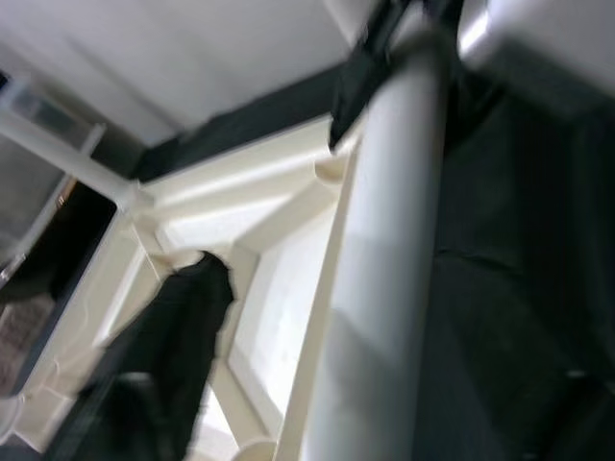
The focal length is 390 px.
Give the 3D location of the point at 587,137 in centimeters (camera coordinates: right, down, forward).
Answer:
(14.7, -4.9, 20.5)

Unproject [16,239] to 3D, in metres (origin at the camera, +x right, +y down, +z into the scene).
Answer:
(-0.466, 0.016, 0.622)

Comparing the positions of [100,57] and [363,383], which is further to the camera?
[100,57]

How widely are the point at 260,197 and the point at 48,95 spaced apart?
1.827 ft

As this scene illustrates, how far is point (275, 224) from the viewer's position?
0.322m

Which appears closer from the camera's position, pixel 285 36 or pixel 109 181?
pixel 285 36

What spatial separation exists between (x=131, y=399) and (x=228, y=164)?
0.374 metres

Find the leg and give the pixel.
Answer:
[384,270]

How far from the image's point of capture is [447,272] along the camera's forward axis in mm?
94

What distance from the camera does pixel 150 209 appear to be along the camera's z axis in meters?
0.515

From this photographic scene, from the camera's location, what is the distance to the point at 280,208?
31.0cm

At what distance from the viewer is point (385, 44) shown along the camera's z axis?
5.88 inches

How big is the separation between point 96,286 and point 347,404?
0.503m

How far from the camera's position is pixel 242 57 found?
0.504 meters

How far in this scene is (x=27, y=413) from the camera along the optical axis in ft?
1.484

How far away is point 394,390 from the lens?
3.94 inches

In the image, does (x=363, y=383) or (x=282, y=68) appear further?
(x=282, y=68)

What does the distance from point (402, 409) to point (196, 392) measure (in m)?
0.053
